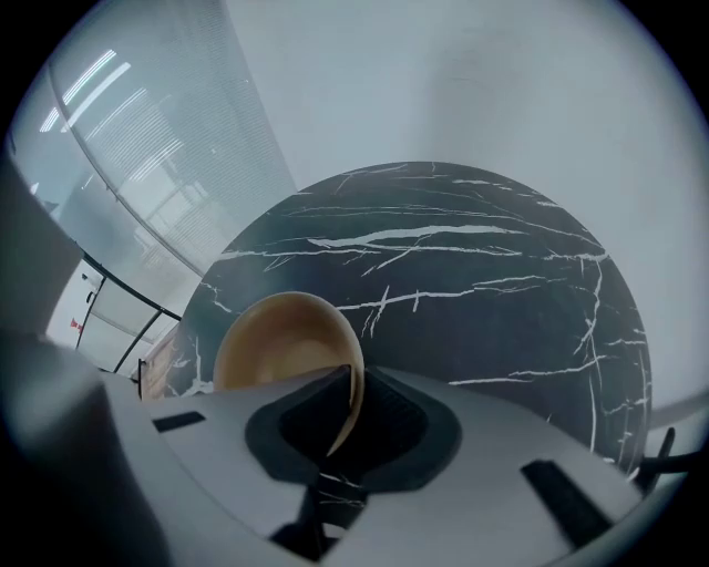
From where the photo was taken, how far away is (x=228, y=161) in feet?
2.61

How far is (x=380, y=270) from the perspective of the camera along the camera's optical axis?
185mm

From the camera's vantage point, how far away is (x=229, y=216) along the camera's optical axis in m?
1.05

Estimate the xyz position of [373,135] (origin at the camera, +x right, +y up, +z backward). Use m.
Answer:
(0.064, 0.571, -0.517)

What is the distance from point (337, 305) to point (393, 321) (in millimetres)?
60

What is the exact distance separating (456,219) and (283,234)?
270 mm

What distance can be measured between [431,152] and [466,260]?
0.48 meters

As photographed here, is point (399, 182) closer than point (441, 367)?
No

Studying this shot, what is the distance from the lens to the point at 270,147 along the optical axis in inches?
34.94

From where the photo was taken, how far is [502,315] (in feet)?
0.44

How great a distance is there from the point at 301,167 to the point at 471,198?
1.12 m

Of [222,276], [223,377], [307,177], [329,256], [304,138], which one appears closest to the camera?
[223,377]

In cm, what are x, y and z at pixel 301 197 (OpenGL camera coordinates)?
(-11.5, 18.0, -31.7)

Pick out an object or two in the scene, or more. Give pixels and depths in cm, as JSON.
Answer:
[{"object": "black white-veined marble table", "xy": [475, 277], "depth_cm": 16.0}]

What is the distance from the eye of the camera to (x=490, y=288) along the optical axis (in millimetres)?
150

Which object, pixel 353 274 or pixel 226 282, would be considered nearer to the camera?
pixel 353 274

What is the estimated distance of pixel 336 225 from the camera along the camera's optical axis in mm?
243

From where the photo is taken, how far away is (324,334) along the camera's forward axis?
0.441 feet
